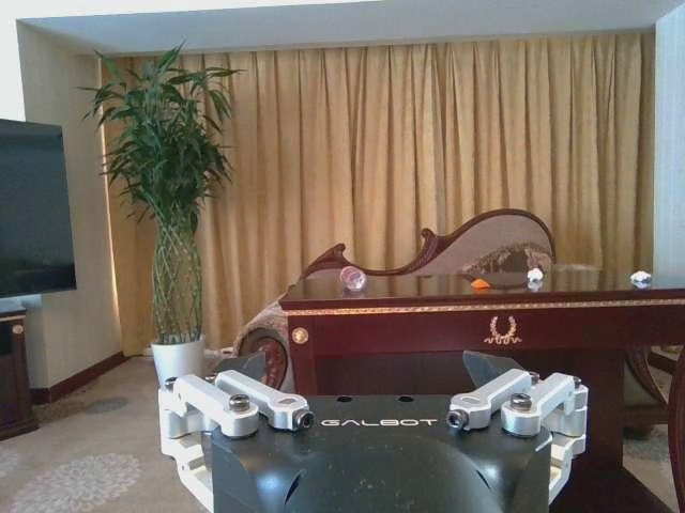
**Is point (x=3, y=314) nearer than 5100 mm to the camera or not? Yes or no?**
yes

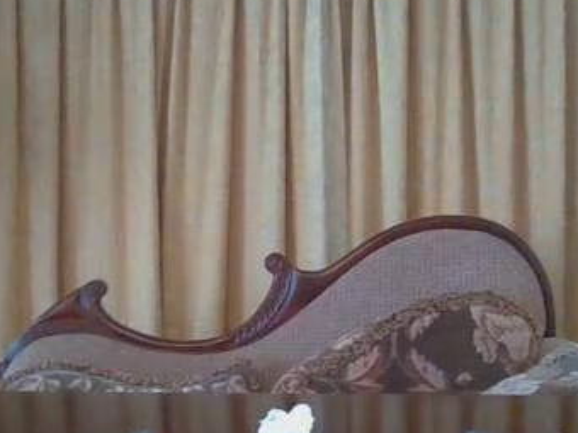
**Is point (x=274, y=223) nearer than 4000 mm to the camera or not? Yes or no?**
yes

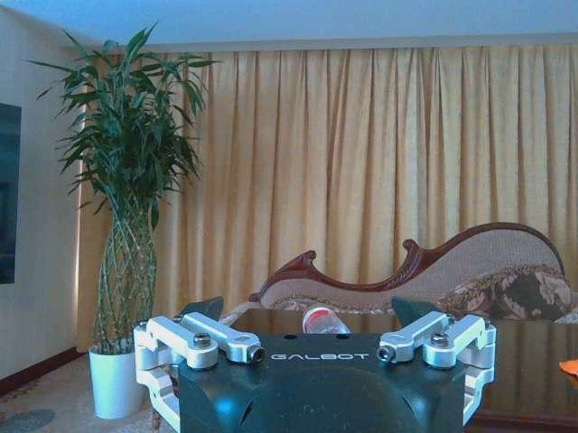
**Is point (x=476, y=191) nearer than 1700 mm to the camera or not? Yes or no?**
no

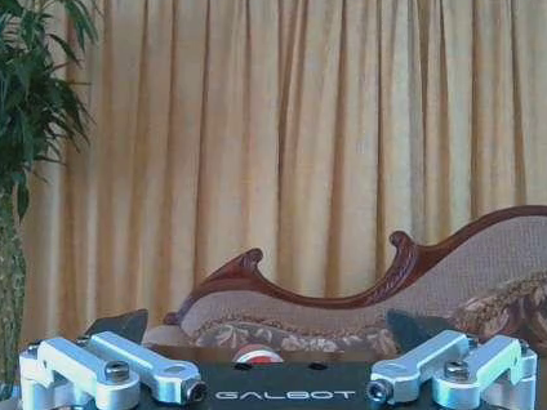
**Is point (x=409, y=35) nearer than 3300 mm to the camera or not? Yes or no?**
yes

